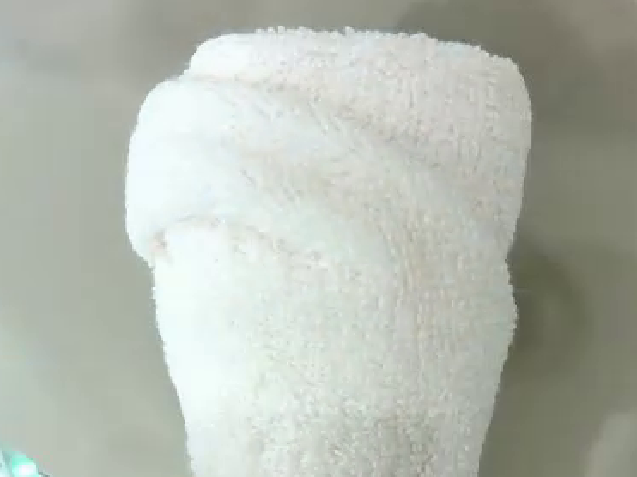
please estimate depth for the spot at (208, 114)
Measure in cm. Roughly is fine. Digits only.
11
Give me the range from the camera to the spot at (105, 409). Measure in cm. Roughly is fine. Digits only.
27
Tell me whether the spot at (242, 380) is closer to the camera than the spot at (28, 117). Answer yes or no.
Yes.
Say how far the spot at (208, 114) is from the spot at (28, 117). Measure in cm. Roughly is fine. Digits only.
21
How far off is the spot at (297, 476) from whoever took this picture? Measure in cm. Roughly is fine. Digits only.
9
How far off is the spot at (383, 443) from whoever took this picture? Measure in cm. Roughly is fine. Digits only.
9
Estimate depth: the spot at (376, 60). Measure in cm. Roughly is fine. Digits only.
10
